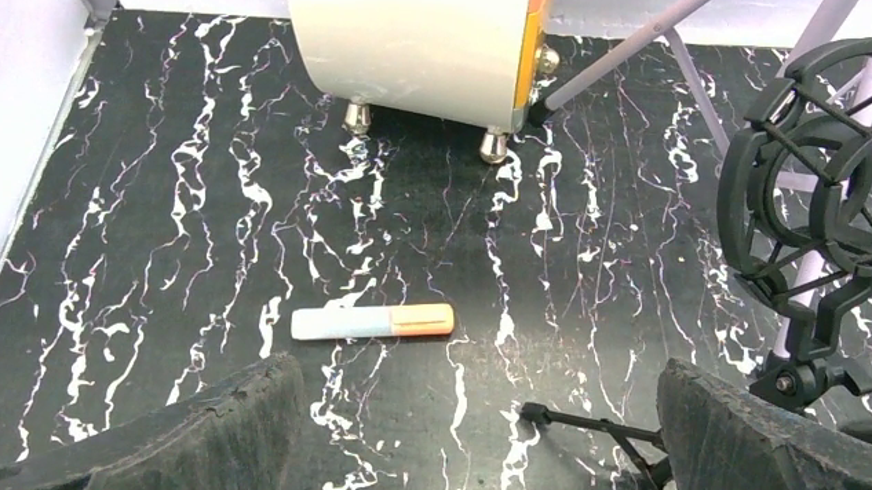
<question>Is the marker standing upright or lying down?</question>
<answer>The marker is lying on its side.</answer>
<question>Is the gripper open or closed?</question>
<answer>It is open.</answer>
<question>Along the tool's pointing axis, how far past the tip is the orange marker at <372, 322>?</question>
<answer>18.4 cm.</answer>
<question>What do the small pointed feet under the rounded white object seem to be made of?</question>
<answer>They seem to be made of shiny metal.</answer>
<question>Looking at the image, how far left or right of the fingertips is the orange marker at <372, 322>?</question>
<answer>8.3 cm to the left.</answer>
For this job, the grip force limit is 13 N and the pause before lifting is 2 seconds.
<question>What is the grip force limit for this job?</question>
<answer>The grip force limit is 13 N.</answer>
